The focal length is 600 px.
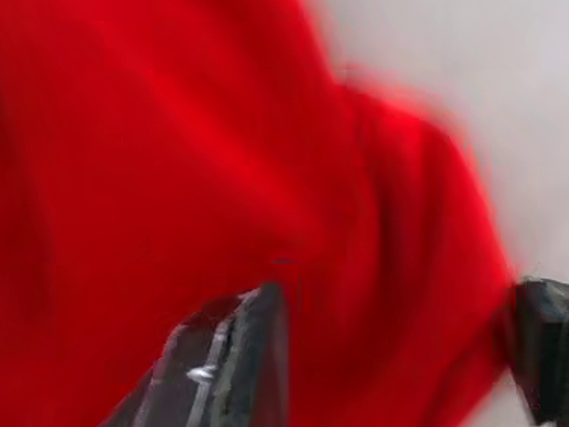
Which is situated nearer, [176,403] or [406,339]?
[176,403]

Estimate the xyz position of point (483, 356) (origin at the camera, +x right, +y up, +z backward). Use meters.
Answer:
(0.033, -0.024, -0.094)

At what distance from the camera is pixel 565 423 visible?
8.1cm

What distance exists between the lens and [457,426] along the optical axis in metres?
0.097

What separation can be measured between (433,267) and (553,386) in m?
0.026

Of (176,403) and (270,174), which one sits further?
(270,174)

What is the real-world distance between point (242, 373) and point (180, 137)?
0.147ft

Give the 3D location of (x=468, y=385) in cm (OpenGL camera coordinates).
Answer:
(3.1, -2.9, -9.5)

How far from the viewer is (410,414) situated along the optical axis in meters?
0.095

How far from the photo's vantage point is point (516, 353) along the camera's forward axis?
8.9cm

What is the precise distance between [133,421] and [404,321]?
1.89 inches

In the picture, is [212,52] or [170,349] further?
[212,52]

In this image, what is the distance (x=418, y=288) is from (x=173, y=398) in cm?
4.6

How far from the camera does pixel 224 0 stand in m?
0.104

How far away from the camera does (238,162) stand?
10.0 centimetres

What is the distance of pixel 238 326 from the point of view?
0.248 ft

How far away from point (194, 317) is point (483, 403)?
2.40 inches

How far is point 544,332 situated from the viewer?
7.8 cm

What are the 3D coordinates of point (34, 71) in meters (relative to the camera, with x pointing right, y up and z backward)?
(-0.039, 0.022, -0.098)

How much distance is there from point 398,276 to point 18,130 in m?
0.065

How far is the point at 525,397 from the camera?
87mm
